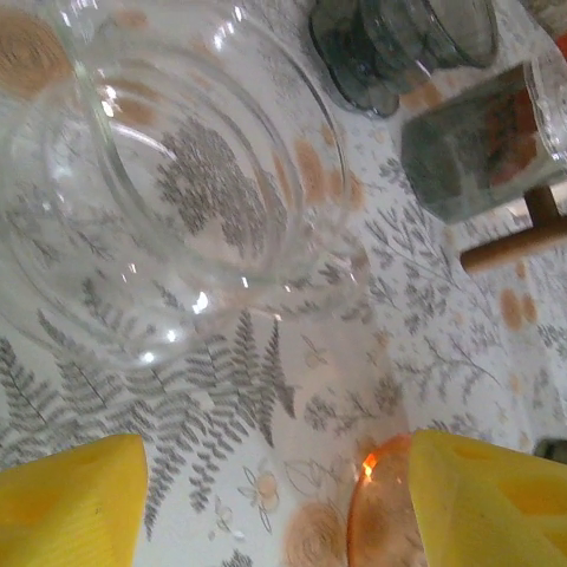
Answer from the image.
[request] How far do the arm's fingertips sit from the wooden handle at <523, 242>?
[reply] ~28.3 centimetres.
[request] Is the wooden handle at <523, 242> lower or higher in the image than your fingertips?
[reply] Higher.
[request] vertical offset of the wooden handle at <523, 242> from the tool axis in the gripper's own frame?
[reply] Down by 3.8 centimetres.
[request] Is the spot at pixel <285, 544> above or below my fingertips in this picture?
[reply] Below.
